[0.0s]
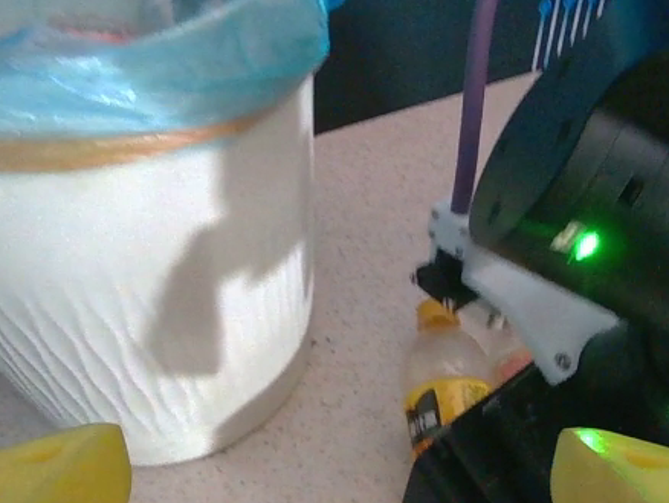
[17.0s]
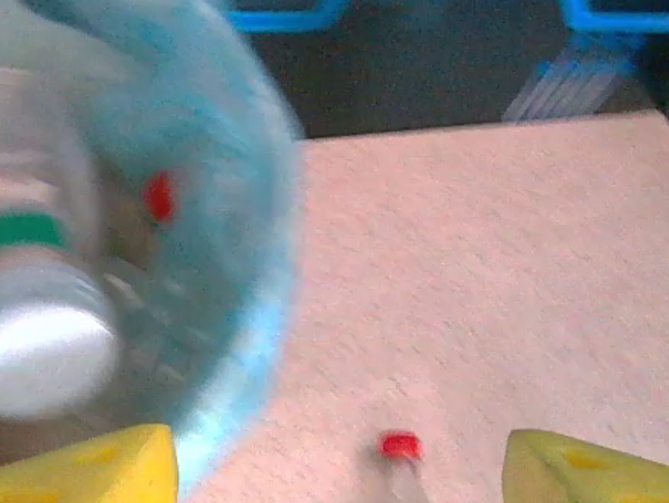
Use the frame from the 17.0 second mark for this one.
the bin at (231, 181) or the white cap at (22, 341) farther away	the bin
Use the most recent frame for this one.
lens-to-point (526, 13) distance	0.53 m
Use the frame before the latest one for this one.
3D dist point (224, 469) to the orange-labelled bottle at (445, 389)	0.16 m
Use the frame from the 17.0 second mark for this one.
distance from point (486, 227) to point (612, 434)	0.22 m
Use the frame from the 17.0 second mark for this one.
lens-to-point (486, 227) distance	0.61 m
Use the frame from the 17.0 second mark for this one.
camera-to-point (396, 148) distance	0.63 m
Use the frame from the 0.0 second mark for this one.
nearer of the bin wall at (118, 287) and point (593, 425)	point (593, 425)
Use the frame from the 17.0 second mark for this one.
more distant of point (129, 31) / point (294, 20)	point (294, 20)
